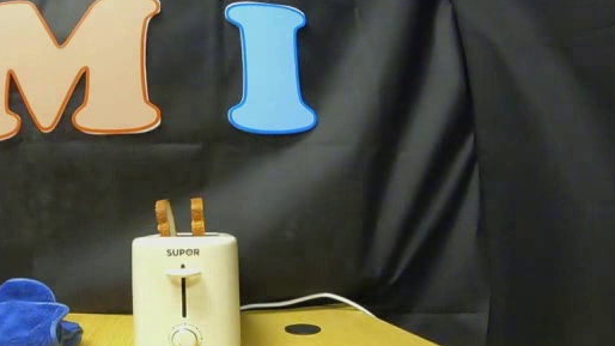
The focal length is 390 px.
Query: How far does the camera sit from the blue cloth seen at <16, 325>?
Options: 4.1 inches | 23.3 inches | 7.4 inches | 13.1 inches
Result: 13.1 inches
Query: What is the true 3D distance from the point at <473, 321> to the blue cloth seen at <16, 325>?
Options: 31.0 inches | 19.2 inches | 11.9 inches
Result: 31.0 inches
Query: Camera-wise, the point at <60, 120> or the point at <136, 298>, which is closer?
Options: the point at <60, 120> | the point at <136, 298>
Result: the point at <136, 298>
